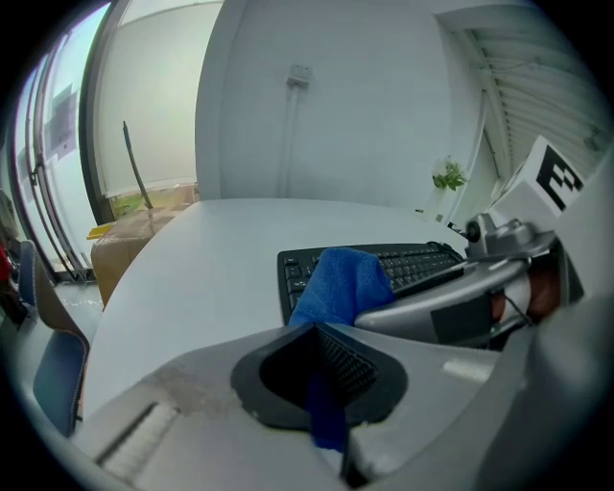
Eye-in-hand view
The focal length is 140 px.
Operator: is the keyboard at x=402, y=264 nearer to camera compared to the cloth at x=340, y=283
Robot: No
Operator: Tell me: the surface at x=386, y=345 or the surface at x=347, y=177, which is nearer the camera? Use a full sentence.
Robot: From the camera's viewpoint, the closer of the surface at x=386, y=345 and the surface at x=347, y=177 is the surface at x=386, y=345.
Operator: The surface at x=390, y=227 and the surface at x=302, y=274: which one is nearer to the camera? Use a full sentence.
Robot: Between the surface at x=390, y=227 and the surface at x=302, y=274, the one closer to the camera is the surface at x=302, y=274.
Operator: How far does the cloth at x=340, y=283 sit from the keyboard at x=402, y=264? Use a full sentence.
Robot: The real-world distance between the keyboard at x=402, y=264 and the cloth at x=340, y=283 is approximately 15.6 cm.
Operator: Quick one: depth of the surface at x=342, y=309? Tell me briefly.
Robot: The scene depth at the surface at x=342, y=309 is 11.0 cm.
Operator: Tell me how far it is between the surface at x=390, y=227 and the surface at x=302, y=274. Use a full sentence.
Robot: The estimated distance from the surface at x=302, y=274 to the surface at x=390, y=227 is 37.6 cm.
Operator: For the surface at x=289, y=240 and the surface at x=302, y=277, whose distance to the camera is larger? Use a full sentence.
Robot: Of the surface at x=289, y=240 and the surface at x=302, y=277, the more distant from the viewpoint is the surface at x=289, y=240.
